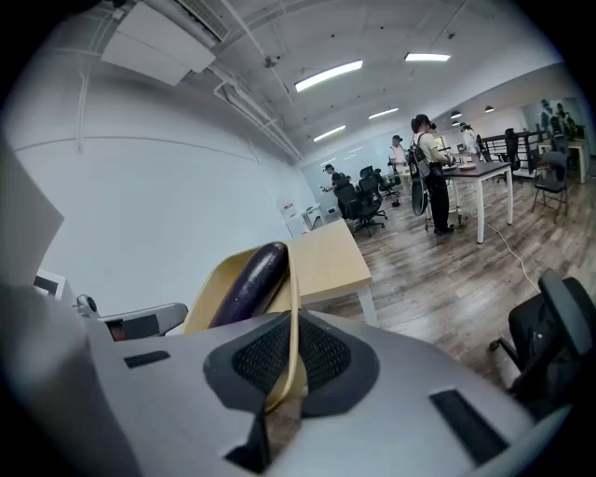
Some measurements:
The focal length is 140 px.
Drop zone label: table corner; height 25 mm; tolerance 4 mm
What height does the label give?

25 mm

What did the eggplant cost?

Can't tell from the photo.

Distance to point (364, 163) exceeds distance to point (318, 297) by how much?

Approx. 12.4 ft.

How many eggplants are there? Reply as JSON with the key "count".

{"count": 1}

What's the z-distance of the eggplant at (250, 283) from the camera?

Approx. 0.4 ft.

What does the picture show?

A gripper's view of a dark purple eggplant by a light wooden table, in a white-walled room with people, office chairs and desks in the background.

